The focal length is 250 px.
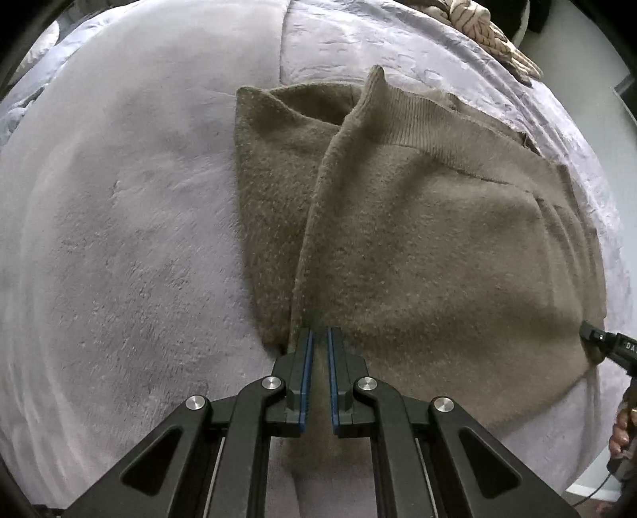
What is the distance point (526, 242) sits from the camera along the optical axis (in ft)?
0.51

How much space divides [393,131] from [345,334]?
148mm

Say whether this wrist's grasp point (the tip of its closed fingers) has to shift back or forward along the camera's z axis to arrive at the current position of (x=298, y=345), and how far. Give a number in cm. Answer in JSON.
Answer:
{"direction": "back", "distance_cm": 2.9}

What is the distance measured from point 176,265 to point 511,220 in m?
0.24

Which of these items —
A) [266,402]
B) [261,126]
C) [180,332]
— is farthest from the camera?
[261,126]

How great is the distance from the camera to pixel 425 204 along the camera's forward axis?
0.15 m

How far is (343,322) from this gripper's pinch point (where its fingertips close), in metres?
0.02

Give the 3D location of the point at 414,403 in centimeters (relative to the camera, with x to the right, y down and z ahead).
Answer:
(3.3, 4.6, 7.1)

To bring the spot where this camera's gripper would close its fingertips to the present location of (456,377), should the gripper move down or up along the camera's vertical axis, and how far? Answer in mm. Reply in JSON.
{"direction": "down", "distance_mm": 32}

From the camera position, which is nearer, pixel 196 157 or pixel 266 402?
pixel 266 402

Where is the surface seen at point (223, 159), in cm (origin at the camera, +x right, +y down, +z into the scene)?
(-6.0, -7.0, 13.6)

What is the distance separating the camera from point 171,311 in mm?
112

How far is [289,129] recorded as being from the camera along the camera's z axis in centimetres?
14.7

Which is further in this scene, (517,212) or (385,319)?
(517,212)

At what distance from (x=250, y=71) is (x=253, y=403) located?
9.10 inches

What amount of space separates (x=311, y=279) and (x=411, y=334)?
0.202ft

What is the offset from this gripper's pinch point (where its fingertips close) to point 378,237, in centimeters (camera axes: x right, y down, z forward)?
(3.4, -5.3, 0.3)

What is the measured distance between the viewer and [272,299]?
0.12 metres

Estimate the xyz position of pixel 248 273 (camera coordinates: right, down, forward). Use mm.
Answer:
(-37, 2, 128)

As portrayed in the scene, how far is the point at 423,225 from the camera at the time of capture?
0.14 meters

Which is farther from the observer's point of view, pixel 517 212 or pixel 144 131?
pixel 517 212

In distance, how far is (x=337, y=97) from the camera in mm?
158

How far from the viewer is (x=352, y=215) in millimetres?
136

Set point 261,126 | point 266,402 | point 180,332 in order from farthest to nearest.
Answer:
point 261,126 → point 180,332 → point 266,402

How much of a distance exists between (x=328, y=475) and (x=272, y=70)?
0.31 meters

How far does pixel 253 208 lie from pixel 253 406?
3.95 inches

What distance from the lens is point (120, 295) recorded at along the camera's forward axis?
4.02 inches
